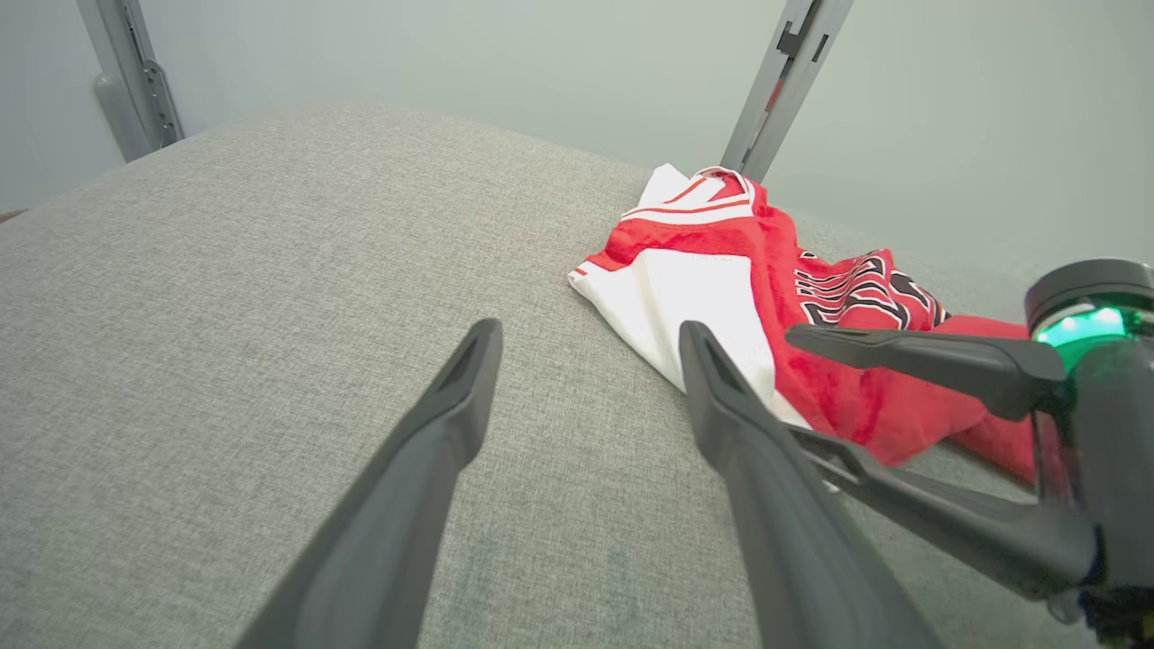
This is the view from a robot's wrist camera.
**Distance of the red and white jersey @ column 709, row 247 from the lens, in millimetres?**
259 mm

